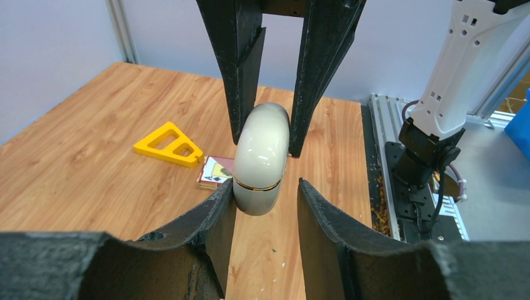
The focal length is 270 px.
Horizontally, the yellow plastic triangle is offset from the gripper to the left.
